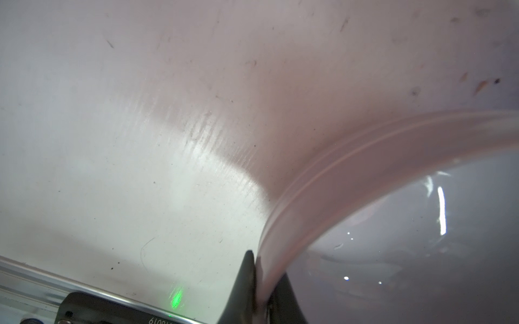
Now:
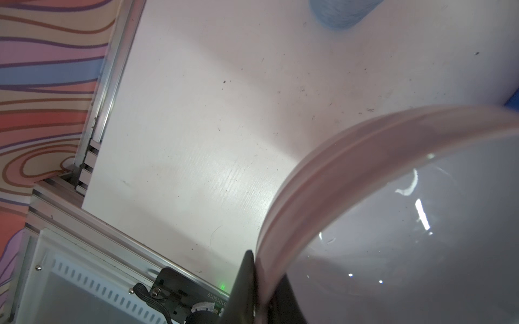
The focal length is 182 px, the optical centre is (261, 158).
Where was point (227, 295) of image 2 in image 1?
[181, 316]
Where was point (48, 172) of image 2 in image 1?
out of view
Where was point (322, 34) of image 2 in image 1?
out of view
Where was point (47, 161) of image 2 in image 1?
out of view
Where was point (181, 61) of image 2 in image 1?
out of view
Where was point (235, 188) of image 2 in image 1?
[172, 180]
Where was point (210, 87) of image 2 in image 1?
out of view
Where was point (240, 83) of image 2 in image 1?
out of view
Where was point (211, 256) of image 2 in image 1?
[147, 276]
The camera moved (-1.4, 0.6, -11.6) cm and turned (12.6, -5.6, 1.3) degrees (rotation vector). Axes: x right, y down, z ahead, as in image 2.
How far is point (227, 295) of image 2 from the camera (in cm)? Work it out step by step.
Same point in image 1: (181, 316)
Lens distortion: small, but non-square pixels can throw off triangulation
Depth ≈ 28.1 cm
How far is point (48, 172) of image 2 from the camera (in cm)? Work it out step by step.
Same point in image 1: out of view, so can't triangulate
Depth ≈ 27.3 cm
